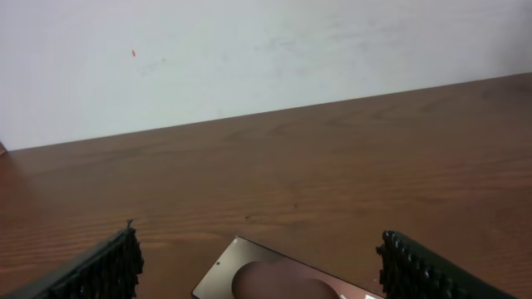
Estimate the straight-line distance from the gripper tips to the phone seen at (252, 269). 19.0cm
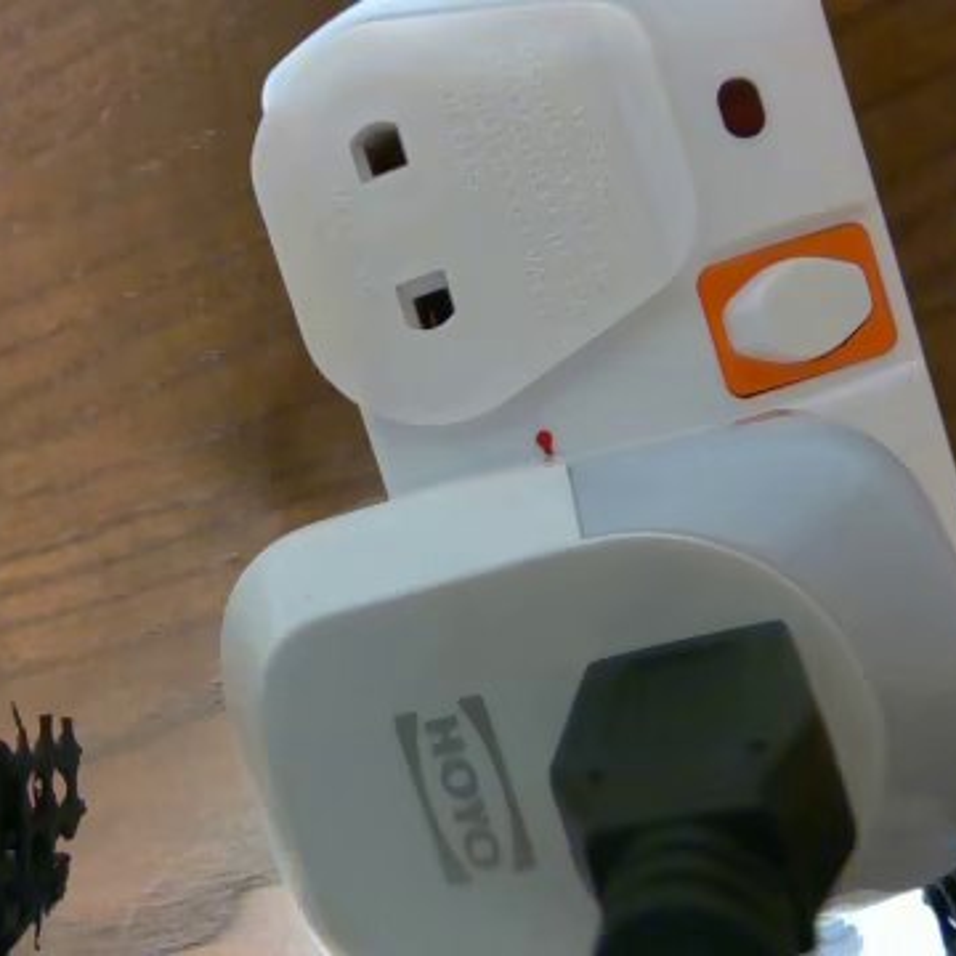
Estimate the straight-line distance from the gripper tips to the white adapter seen at (577, 227). 6.4cm
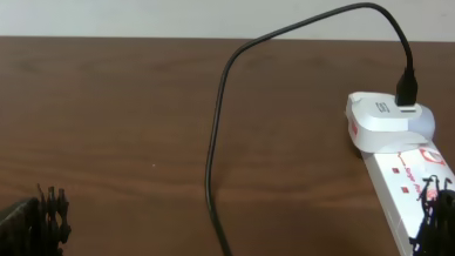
Estimate the straight-line distance from the gripper tips to the white adapter seen at (392, 129). 26.8cm
